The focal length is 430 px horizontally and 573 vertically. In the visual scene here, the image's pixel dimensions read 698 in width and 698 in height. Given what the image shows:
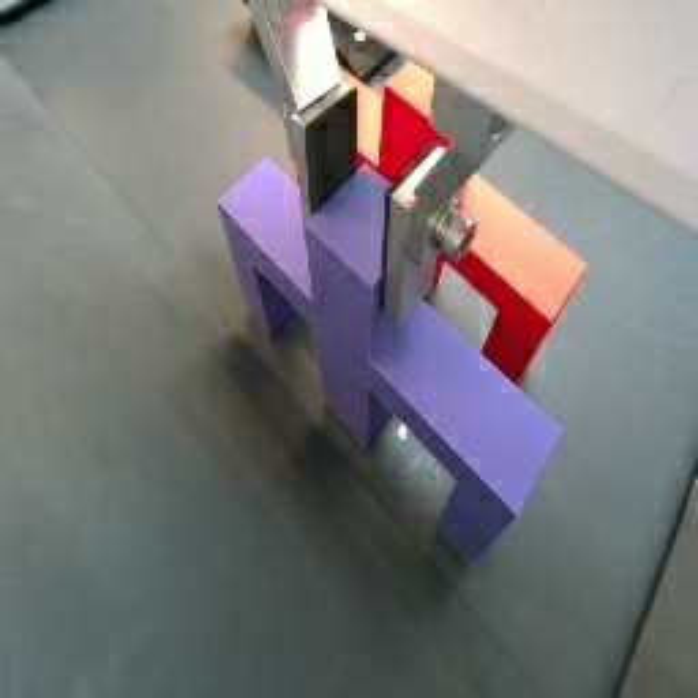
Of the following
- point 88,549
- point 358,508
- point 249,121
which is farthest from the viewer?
point 249,121

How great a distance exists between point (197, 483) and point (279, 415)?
0.195 feet

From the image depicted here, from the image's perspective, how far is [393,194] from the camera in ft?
0.38

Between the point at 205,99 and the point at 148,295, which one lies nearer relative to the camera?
the point at 148,295

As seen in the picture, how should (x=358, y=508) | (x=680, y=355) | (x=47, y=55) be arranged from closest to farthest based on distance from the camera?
(x=358, y=508)
(x=680, y=355)
(x=47, y=55)

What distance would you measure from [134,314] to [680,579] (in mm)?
259

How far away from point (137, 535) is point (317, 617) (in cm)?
5.9

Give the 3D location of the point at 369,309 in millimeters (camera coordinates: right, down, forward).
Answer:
(9, -10, 143)

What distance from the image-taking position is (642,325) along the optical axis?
0.812ft

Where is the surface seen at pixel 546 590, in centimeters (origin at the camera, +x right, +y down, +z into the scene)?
(9.4, 8.3, 19.4)

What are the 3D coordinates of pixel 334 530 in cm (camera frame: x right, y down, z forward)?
(-0.3, 5.5, 17.1)

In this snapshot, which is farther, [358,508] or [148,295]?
[148,295]

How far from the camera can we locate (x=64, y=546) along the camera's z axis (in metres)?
0.11

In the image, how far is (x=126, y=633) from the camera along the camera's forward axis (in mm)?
105

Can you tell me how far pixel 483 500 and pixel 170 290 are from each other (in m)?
0.18

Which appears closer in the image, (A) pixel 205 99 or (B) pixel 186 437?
(B) pixel 186 437

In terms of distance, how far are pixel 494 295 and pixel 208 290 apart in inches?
6.59

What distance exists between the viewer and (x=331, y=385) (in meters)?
0.21

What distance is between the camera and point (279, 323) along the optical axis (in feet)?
0.81

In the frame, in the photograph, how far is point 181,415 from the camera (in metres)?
0.17

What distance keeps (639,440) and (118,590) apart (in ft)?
0.79

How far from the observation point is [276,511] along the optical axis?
6.32 inches

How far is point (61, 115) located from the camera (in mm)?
325
